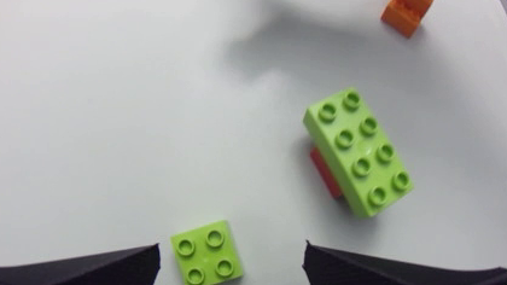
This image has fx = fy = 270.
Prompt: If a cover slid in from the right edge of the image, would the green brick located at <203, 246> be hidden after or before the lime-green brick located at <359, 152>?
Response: after

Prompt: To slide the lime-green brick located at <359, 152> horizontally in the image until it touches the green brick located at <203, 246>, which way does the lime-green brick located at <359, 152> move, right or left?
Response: left

